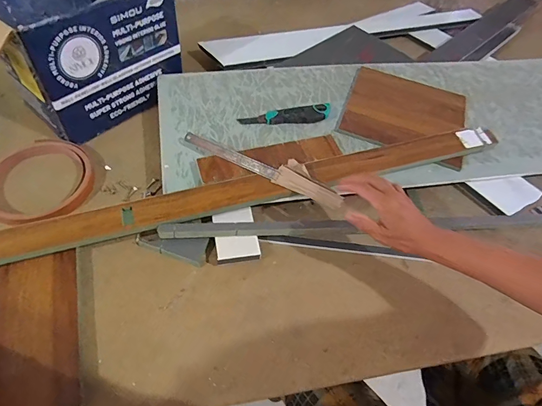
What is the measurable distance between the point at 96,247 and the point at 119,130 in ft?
0.96

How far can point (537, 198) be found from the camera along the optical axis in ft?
2.26

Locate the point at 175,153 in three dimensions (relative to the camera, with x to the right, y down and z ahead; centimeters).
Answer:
(-17.7, -9.1, 64.7)

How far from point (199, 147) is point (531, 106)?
0.73 metres

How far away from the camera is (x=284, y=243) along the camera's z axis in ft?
1.98

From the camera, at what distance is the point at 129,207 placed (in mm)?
559

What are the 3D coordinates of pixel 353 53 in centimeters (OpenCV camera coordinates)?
(20.9, -38.2, 92.1)

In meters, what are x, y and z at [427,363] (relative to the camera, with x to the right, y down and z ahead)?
(0.221, 0.228, 0.519)

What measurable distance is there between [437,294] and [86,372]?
0.52m

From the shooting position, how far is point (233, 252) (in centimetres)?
56.0

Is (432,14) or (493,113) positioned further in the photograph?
(432,14)

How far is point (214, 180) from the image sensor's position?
1.975ft

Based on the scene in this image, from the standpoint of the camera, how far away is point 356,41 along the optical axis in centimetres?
94.0

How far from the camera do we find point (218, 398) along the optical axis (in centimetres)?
45.8

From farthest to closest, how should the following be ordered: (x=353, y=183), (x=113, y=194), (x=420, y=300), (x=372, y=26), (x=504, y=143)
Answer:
1. (x=372, y=26)
2. (x=504, y=143)
3. (x=113, y=194)
4. (x=420, y=300)
5. (x=353, y=183)

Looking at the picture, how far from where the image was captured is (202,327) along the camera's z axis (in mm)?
501

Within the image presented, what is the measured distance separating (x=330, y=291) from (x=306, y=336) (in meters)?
0.09

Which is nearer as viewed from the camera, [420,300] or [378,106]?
[420,300]

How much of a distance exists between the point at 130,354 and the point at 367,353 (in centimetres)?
33.0

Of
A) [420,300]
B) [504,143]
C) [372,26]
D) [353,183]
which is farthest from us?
[372,26]

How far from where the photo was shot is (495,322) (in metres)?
0.54

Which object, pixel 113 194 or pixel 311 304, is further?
pixel 113 194

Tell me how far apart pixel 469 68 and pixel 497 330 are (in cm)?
63.9
